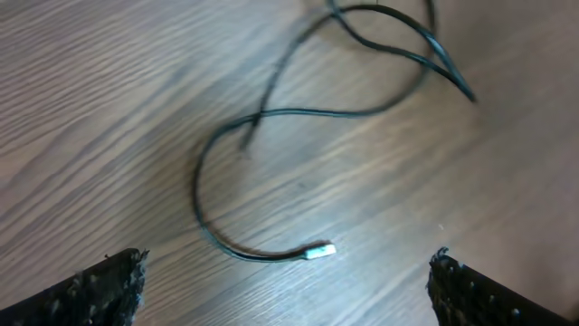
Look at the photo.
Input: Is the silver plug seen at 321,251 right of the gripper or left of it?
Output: Right, that's it.
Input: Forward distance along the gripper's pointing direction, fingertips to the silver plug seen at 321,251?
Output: Still 15.2 cm.
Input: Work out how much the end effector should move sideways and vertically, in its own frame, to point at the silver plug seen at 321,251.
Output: Shift 3.1 cm right and 13.3 cm down.
